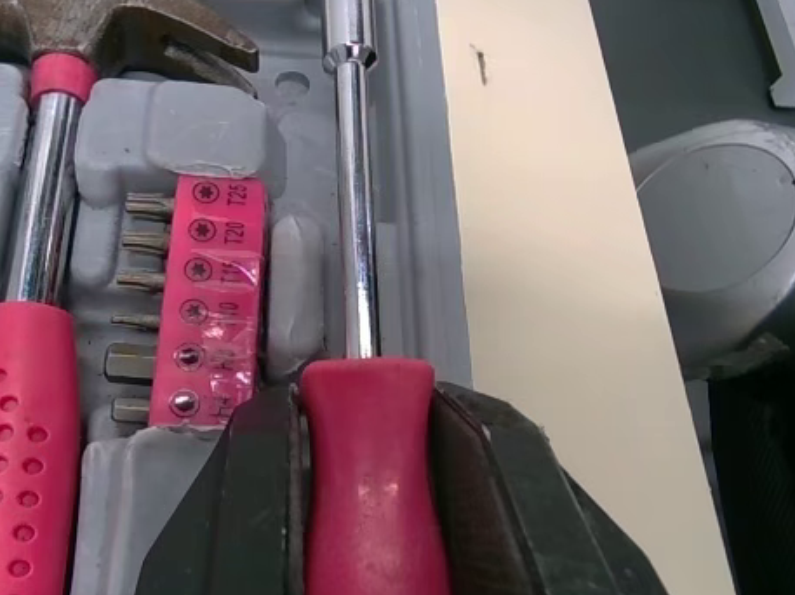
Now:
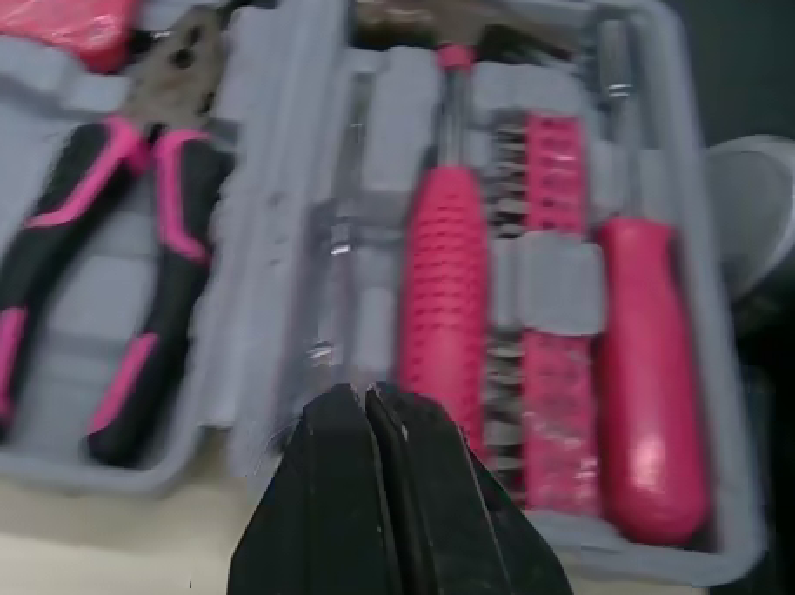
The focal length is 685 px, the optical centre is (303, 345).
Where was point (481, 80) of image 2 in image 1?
[94, 118]
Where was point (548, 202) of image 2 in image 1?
[191, 355]
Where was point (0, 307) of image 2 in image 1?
out of view
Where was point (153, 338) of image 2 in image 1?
out of view
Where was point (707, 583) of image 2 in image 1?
out of view
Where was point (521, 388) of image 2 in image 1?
out of view
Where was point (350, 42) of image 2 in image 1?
out of view
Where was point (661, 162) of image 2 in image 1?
[396, 253]
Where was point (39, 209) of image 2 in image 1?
out of view
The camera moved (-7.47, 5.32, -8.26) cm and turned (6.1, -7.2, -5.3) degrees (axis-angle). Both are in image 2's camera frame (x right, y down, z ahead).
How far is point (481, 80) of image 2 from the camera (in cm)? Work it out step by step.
Match in image 1: (94, 118)
Lens distortion: small
Corrected for the turn = (94, 118) rotated by (-6.1, 7.2, 5.3) degrees = (207, 188)
Disparity in x = 207 - 481 = -274 px
Pixels from centre = 207 - 303 = -96 px
Depth = (focal length * move right - pixels from centre * move ahead) / disparity = (685 * (-7.47) - (-96) * (-8.26)) / (-274) = (-5116.95 - 792.96) / (-274) = -5909.91 / (-274) = 21.6 cm
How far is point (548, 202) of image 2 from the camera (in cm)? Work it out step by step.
Match in image 1: (191, 355)
Lens distortion: small
Corrected for the turn = (191, 355) rotated by (-6.1, 7.2, 5.3) degrees = (274, 421)
Disparity in x = 274 - 548 = -274 px
Pixels from centre = 274 - 303 = -29 px
Depth = (focal length * move right - pixels from centre * move ahead) / disparity = (685 * (-7.47) - (-29) * (-8.26)) / (-274) = (-5116.95 - 239.54) / (-274) = -5356.49 / (-274) = 19.5 cm
